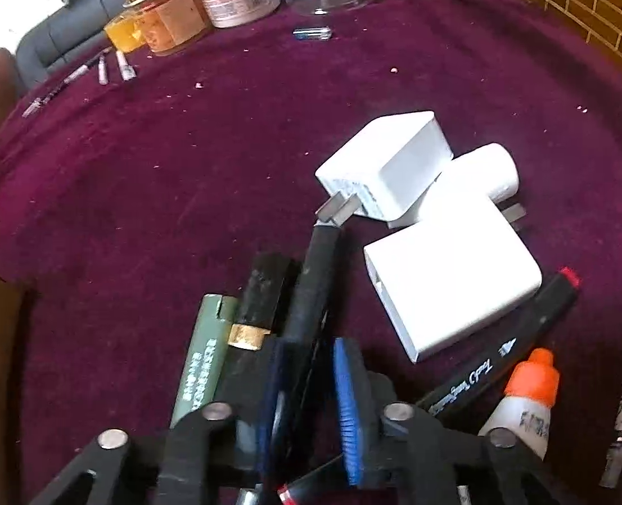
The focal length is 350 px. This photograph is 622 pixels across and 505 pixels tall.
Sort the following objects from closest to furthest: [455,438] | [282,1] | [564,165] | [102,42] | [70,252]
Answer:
[455,438] < [564,165] < [70,252] < [282,1] < [102,42]

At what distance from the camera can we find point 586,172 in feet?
0.498

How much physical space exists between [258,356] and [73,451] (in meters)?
0.146

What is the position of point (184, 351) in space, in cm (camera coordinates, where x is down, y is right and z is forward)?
(4.8, -6.1, 15.5)

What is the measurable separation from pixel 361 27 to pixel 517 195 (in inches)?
8.42

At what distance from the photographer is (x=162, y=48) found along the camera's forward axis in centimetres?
32.9

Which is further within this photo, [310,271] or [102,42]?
[102,42]

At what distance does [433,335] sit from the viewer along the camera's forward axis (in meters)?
0.110

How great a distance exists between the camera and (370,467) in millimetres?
63

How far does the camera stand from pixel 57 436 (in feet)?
0.468

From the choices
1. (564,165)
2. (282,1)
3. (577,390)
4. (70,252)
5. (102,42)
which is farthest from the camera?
(102,42)

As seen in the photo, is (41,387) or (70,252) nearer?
(41,387)

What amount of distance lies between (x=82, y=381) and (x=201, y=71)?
0.282 m

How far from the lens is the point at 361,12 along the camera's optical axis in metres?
0.277

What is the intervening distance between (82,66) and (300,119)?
499mm

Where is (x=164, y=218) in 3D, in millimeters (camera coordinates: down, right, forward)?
(-22, -91, 201)

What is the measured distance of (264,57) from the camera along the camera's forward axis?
0.271 meters

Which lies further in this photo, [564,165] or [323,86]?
[323,86]

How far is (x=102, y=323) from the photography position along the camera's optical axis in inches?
6.84

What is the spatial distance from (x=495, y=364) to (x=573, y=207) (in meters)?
0.103

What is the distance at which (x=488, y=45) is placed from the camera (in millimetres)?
217

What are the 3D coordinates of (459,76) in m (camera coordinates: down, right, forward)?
(-0.126, 0.106, 0.208)

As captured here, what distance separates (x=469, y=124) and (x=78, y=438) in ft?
0.963
